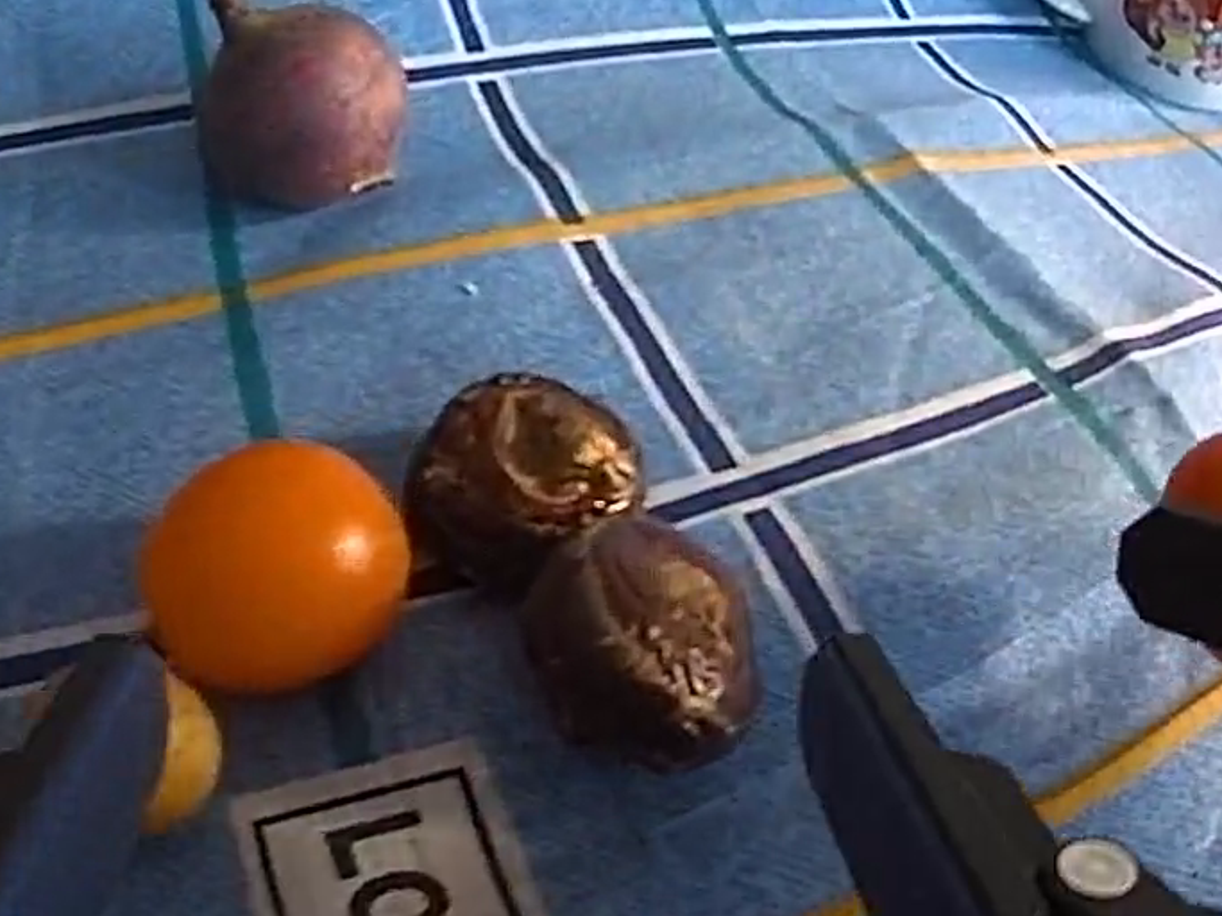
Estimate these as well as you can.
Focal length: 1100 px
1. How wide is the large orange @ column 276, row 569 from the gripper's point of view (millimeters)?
Something like 38mm.
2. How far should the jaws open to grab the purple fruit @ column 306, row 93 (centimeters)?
4.6cm or so.
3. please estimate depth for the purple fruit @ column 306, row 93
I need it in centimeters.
Somewhere near 22.7cm.
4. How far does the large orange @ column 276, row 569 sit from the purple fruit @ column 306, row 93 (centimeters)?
It's about 12.0cm.
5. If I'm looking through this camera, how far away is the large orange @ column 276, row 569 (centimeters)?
14.3cm from the camera.
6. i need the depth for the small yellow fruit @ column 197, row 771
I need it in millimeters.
I'd estimate 133mm.
